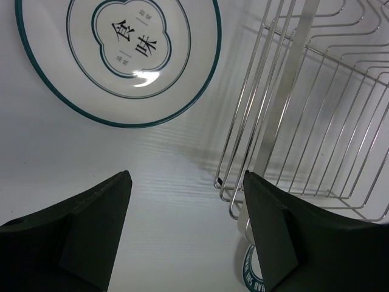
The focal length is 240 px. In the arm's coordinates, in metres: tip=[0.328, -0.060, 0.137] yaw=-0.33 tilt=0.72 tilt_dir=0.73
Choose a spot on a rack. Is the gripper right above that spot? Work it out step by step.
Rack: pixel (281, 100)
Where the gripper would land: (144, 136)
Gap right in the image ≈ 0.094 m
Gap up in the image ≈ 0.042 m
Image right, in the arm's axes = (cos(yaw), sin(yaw)) = (cos(-0.33), sin(-0.33)) = (0.946, -0.324)
Image up, in the arm's axes = (-sin(yaw), cos(yaw)) = (0.324, 0.946)
Move = gap right * image right + gap up * image up = 0.094 * (0.946, -0.324) + 0.042 * (0.324, 0.946) = (0.103, 0.009) m
Target = tip + move = (0.328, -0.060) + (0.103, 0.009) = (0.431, -0.051) m
Length of the move = sqrt(0.103^2 + 0.009^2) = 0.103 m
Lined up (within 0.02 m)? 0.103 >= 0.02, so no
